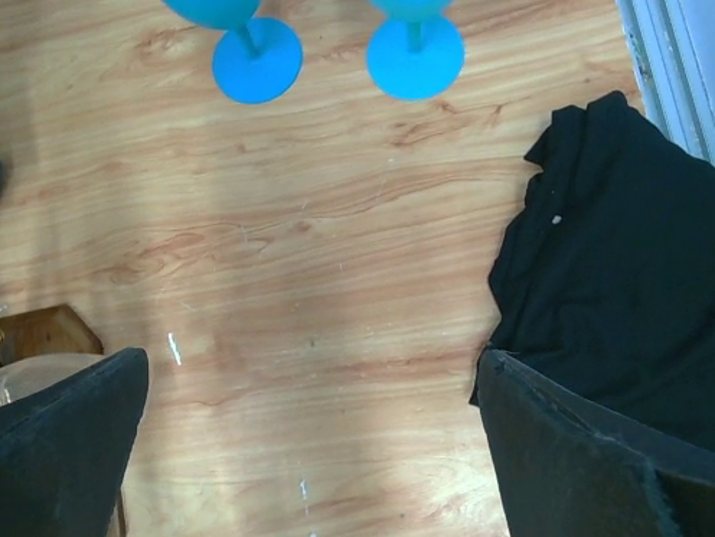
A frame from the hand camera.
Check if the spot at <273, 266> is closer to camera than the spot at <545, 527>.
no
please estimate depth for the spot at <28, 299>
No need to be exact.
I'd say 18 inches.
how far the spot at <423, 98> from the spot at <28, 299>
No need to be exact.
Looks like 14 inches.
